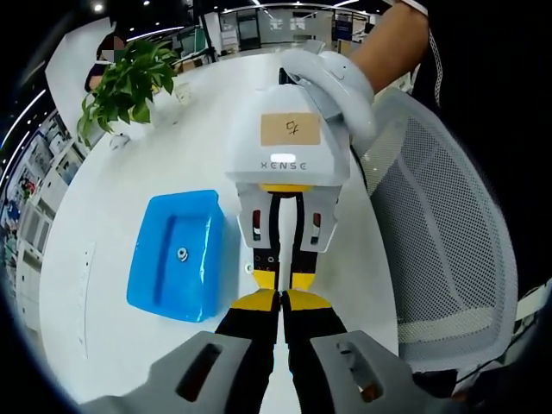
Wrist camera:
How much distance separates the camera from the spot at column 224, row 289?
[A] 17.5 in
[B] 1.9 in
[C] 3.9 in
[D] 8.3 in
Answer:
D
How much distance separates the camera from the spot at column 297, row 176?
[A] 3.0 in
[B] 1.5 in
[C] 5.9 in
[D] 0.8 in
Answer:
A
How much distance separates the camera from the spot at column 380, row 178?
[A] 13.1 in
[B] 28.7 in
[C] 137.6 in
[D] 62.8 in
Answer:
A
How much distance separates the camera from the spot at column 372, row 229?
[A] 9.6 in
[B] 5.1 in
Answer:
A
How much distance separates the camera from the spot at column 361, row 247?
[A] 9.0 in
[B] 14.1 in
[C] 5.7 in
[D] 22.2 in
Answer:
A
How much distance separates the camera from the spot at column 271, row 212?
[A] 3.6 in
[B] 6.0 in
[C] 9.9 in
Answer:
B
